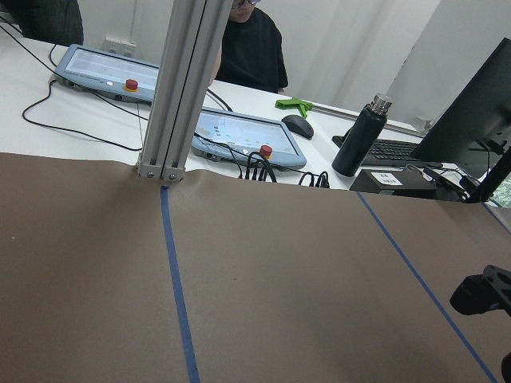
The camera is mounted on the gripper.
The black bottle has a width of 66mm.
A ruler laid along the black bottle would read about 231mm.
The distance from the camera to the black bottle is 941mm.
